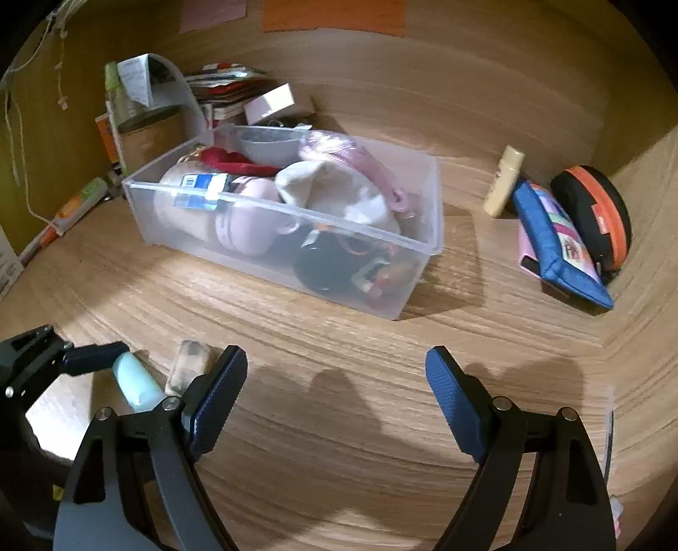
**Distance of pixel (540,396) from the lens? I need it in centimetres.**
14.1 cm

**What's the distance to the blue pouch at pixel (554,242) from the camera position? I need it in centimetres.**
18.3 cm

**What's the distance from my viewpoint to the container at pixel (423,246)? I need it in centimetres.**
12.8 cm

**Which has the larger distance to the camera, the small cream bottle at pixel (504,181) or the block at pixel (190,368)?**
the small cream bottle

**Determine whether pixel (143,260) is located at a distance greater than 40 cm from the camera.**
no

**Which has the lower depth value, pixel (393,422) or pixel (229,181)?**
pixel (393,422)

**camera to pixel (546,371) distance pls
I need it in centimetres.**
15.4 cm

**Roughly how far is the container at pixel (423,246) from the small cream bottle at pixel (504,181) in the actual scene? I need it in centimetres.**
24.3 cm

